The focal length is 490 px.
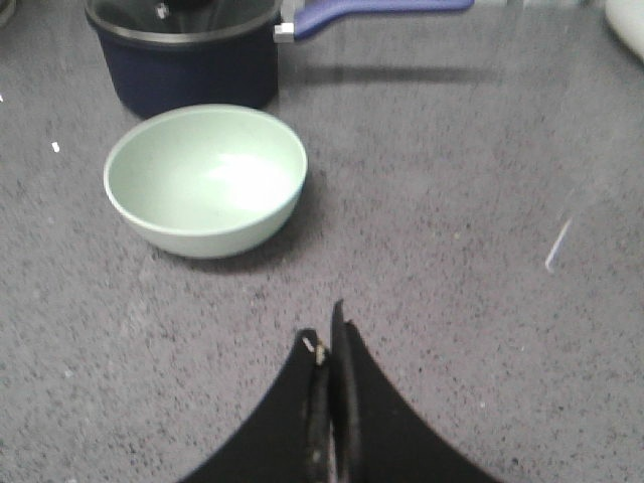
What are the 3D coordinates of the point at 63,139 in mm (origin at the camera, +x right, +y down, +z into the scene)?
(-226, -79, 429)

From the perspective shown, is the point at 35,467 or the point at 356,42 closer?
the point at 35,467

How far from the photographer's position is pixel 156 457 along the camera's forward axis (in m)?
0.254

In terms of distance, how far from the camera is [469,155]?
16.50 inches

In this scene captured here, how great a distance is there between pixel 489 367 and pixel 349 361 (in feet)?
0.726

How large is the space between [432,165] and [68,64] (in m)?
0.386

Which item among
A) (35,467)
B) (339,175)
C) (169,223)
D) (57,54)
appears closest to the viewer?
(35,467)

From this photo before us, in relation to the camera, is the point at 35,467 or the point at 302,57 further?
the point at 302,57

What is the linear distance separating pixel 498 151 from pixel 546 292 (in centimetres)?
14.6

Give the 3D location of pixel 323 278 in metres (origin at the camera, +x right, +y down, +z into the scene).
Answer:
(-0.001, 0.032, 0.330)

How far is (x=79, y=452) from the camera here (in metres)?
0.256

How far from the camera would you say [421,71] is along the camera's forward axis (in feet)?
1.681

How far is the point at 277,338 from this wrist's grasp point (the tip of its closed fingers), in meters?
0.188

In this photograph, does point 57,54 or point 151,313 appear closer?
point 151,313

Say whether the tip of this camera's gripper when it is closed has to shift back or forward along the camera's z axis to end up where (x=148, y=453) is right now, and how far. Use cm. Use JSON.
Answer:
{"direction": "forward", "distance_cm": 13.8}

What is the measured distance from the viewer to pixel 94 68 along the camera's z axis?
0.508m

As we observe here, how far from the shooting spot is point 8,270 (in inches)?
13.13

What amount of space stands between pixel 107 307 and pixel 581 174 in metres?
0.370

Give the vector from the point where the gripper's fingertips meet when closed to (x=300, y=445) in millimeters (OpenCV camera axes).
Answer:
(-4, -2, -48)

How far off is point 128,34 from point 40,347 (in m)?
0.236

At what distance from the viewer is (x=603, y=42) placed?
0.558m

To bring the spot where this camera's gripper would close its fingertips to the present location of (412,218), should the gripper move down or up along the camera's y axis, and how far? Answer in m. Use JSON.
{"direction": "up", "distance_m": 0.041}

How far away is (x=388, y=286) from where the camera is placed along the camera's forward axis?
0.326 meters

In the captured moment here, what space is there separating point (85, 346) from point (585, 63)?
1.762 feet

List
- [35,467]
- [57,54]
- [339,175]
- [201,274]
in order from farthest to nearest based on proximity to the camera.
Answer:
1. [57,54]
2. [339,175]
3. [201,274]
4. [35,467]

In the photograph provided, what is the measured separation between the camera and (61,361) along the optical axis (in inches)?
11.40

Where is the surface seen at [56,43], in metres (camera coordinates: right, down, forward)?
(-0.294, -0.205, 0.544)
